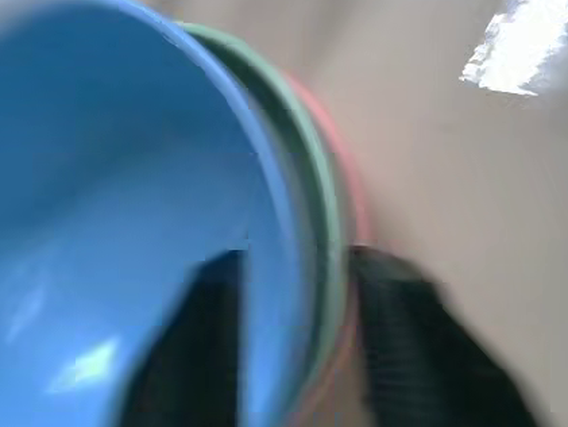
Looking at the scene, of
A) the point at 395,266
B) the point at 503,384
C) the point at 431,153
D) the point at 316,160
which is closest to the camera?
the point at 503,384

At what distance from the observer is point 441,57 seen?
0.197 metres

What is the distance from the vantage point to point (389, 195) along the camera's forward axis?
199 millimetres

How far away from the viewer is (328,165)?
0.515 ft

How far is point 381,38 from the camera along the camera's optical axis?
0.683ft

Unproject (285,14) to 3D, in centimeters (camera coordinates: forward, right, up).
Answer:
(22.8, 0.0, 8.5)

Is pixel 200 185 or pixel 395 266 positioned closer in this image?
pixel 395 266

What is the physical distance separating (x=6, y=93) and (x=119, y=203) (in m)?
0.049

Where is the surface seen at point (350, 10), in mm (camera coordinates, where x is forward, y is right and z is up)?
(215, 26, 81)

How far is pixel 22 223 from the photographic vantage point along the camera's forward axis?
174mm

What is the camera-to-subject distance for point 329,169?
0.160 meters

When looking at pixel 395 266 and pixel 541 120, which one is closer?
pixel 395 266

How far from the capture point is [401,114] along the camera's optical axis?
201 millimetres

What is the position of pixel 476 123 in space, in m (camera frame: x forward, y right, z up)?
(0.189, 0.067, 0.031)

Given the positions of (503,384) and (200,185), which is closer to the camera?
(503,384)

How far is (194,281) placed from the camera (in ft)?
0.260

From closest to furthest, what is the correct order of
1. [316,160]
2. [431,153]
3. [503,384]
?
1. [503,384]
2. [316,160]
3. [431,153]

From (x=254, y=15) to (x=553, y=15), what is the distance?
0.386 feet

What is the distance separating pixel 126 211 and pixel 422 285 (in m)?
0.123

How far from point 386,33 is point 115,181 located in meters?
0.117

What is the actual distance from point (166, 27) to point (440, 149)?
4.37 inches

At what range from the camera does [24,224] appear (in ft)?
0.571

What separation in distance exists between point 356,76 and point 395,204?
0.054 metres
